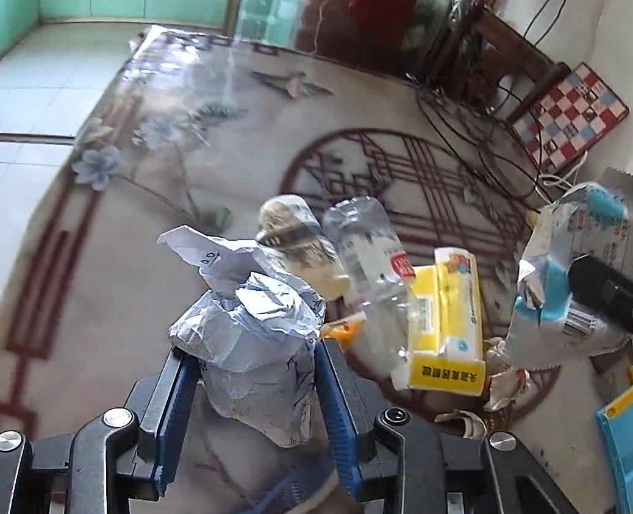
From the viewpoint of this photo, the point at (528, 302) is 14.4 centimetres away.
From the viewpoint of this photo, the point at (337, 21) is 98.2 centimetres away.
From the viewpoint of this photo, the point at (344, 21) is 98.4 centimetres away.
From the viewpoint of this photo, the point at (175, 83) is 45.2 centimetres away.
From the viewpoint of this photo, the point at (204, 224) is 33.7 centimetres away.
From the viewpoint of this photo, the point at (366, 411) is 8.6 centimetres away.
